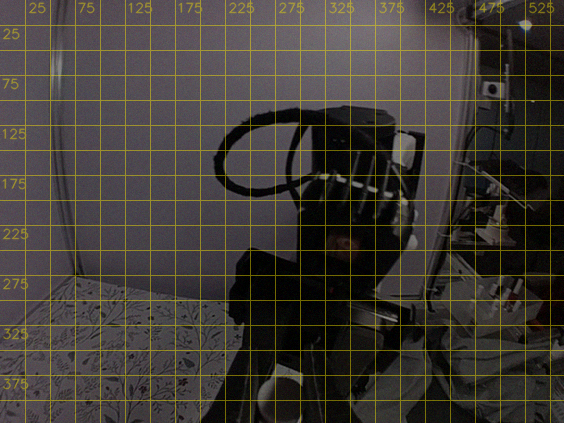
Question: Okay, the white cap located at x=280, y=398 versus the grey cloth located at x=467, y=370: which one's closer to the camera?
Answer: white cap

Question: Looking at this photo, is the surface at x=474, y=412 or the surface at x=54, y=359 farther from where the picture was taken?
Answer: surface at x=54, y=359

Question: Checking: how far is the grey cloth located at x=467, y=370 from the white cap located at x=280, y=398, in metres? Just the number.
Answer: 0.552

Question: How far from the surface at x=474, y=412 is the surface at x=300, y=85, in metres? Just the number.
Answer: 0.732

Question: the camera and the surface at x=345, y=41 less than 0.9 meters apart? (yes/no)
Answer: yes

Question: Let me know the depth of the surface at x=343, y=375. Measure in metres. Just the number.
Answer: 0.116

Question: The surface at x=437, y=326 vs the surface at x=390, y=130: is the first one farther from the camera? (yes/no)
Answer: yes

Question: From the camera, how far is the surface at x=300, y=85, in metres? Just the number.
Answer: 0.606

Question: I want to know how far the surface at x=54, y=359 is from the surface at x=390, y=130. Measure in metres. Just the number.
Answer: 0.686

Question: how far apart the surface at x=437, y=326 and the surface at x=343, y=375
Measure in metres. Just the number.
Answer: 0.486

